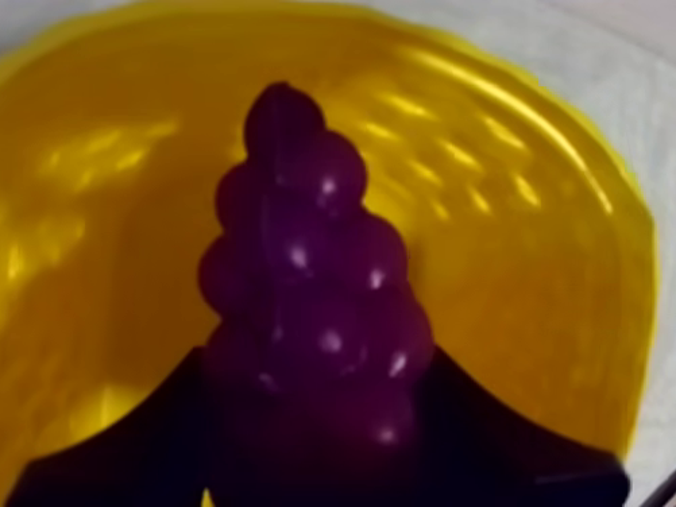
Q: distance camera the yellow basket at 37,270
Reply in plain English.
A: I'd estimate 149 mm.
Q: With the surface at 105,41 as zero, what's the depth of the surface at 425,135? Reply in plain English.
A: The surface at 425,135 is 49 mm farther back.
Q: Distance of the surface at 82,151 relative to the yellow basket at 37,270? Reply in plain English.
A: Straight line: 42 mm.
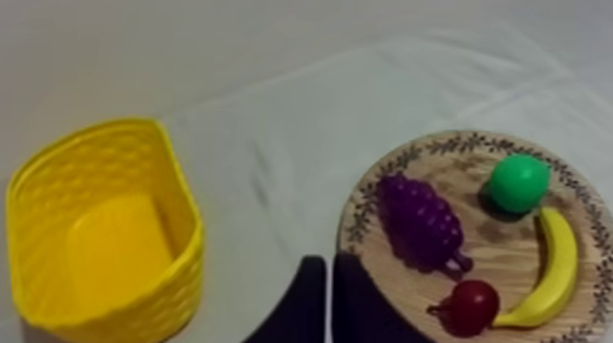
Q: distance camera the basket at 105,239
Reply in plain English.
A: I'd estimate 542 mm.
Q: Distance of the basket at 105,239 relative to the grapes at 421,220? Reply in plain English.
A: Straight line: 358 mm.
